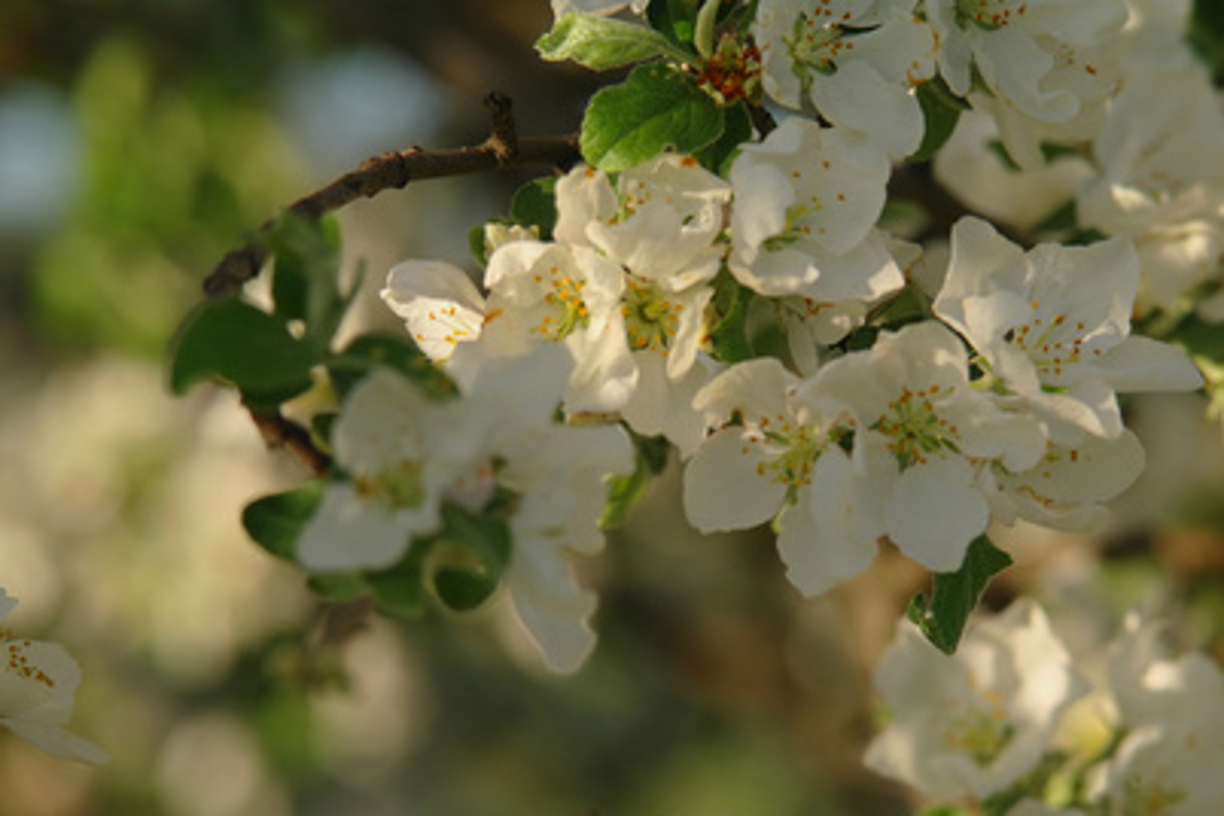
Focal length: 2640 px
the blurred white flower at pixel (972, 704) how wide
A rough figure will do.
Answer: 37 mm
closer one? the green leaf at pixel (604, 44) / the blurred white flower at pixel (972, 704)
Answer: The green leaf
Tell me the actual length of the flower cluster at pixel (847, 400). A rough figure will do.
Answer: 117 mm
Can I get the width of the flower center at pixel (1051, 345)? A rough figure will do.
Answer: 11 mm
Checking: how far is the flower cluster at pixel (847, 400) from my camera right now? A rough figure will do.
Answer: 411 mm
